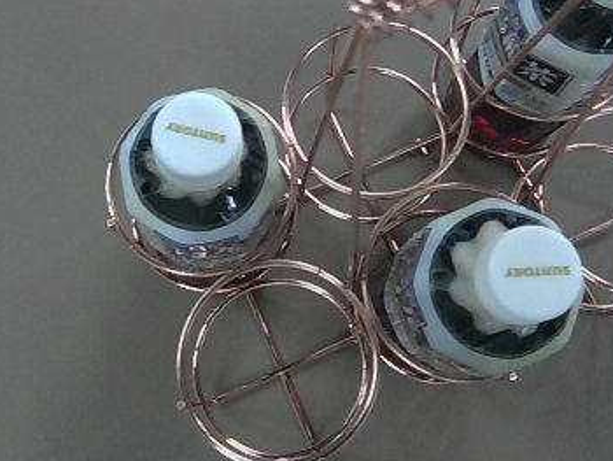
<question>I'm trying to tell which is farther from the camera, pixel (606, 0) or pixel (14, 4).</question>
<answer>pixel (14, 4)</answer>
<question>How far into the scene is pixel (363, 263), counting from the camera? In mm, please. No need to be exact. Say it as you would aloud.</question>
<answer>four hundred sixty-three millimetres</answer>
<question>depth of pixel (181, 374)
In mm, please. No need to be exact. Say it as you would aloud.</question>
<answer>four hundred fifty-one millimetres</answer>
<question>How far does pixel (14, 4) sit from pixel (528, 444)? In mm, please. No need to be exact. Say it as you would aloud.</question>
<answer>three hundred ninety-seven millimetres</answer>
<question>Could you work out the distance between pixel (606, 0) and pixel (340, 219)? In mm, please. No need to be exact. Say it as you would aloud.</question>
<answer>two hundred millimetres</answer>
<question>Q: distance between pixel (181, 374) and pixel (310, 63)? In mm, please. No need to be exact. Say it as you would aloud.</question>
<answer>one hundred ninety-eight millimetres</answer>
